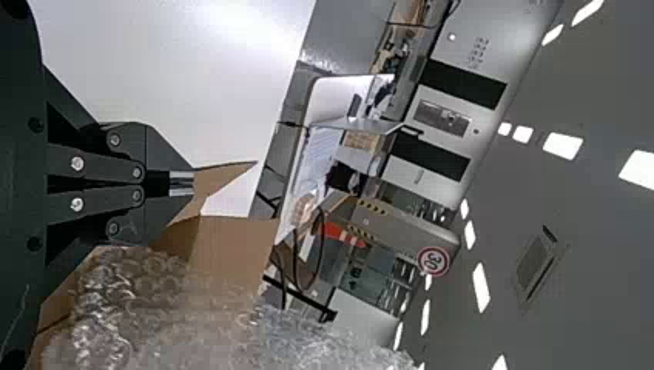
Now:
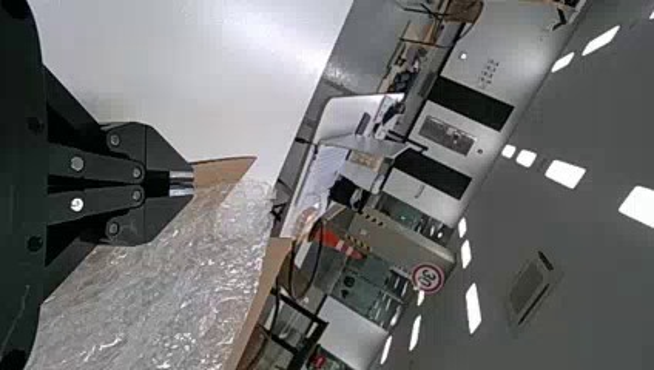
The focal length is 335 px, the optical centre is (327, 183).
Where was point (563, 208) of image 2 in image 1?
[564, 180]
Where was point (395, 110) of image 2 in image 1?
[386, 91]
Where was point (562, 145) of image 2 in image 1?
[558, 117]
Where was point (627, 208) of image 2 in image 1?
[627, 174]
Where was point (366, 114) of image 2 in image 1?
[356, 96]
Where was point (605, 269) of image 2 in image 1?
[610, 236]
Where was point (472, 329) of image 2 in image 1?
[482, 308]
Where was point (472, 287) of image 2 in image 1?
[479, 267]
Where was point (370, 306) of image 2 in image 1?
[379, 294]
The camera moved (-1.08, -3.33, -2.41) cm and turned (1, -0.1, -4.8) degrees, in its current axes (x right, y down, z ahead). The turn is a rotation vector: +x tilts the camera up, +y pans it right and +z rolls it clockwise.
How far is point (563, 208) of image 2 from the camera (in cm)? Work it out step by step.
Match in image 1: (564, 180)
Lens distortion: small
Without the rotation = (564, 180) rotated by (-1, 0.1, 4.8) degrees = (564, 206)
Shift in y = 206 - 208 = -2 px, too small to triangulate
Depth by eye ≈ 405.2 cm
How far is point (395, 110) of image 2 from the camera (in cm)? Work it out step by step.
Match in image 1: (386, 91)
Lens distortion: small
Without the rotation = (386, 91) rotated by (-1, 0.1, 4.8) degrees = (394, 102)
Shift in y = 102 - 110 = -8 px, too small to triangulate
Depth by eye ≈ 175.3 cm
